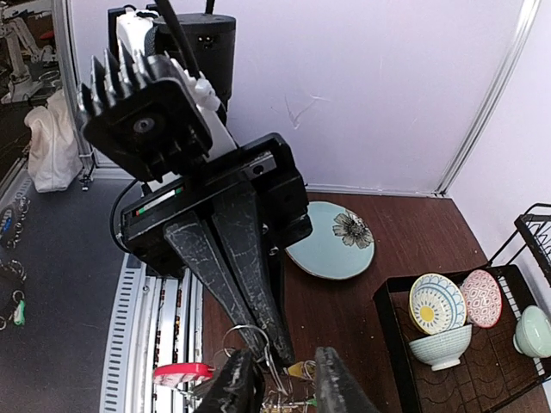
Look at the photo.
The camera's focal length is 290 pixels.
[request] Which lies at a shorter distance from the camera: pixel [80, 376] or pixel [492, 353]?
[reply] Pixel [80, 376]
[request] Which lies at a shorter distance from the camera: pixel [364, 85] or pixel [172, 146]?
[reply] Pixel [172, 146]
[request] Which lies at a shorter distance from the camera: pixel [54, 190] or pixel [173, 313]?
[reply] Pixel [173, 313]
[request] distance from camera to pixel [193, 358], in mm? A rough figure will do. Say it as you would aloud.
[reply] Three hundred eighty-nine millimetres
[request] Pixel [172, 146] and pixel [173, 313]: distance, in mm? A rough figure will do. Say it as you would aloud.
[reply] Four hundred twelve millimetres
